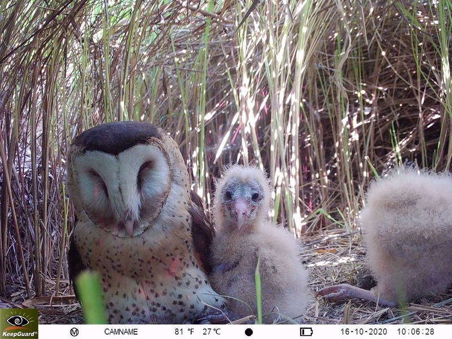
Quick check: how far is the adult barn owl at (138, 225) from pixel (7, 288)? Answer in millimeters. 193 mm
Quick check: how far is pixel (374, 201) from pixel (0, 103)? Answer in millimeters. 410 mm
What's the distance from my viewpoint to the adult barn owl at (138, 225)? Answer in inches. 26.9 in
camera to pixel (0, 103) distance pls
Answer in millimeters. 787 mm
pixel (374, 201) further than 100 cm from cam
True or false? false
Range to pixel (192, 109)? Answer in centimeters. 91.4 cm
